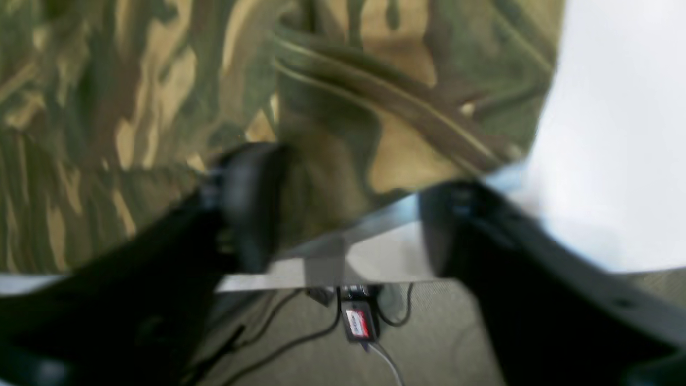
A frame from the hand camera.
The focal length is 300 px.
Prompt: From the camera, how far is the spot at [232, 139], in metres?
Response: 0.124 m

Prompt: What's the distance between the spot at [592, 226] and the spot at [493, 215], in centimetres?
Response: 5.5 cm

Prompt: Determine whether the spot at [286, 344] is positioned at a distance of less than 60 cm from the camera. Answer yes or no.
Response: No

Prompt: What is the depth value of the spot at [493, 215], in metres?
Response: 0.075 m

